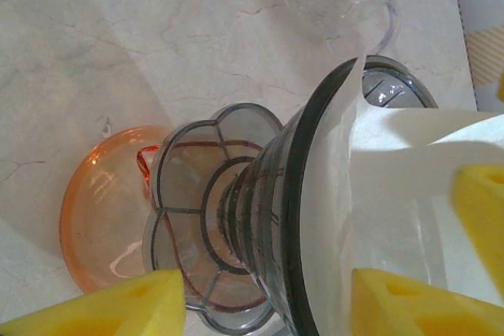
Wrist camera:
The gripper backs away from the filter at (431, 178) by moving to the left.
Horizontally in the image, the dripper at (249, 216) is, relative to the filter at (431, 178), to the left.
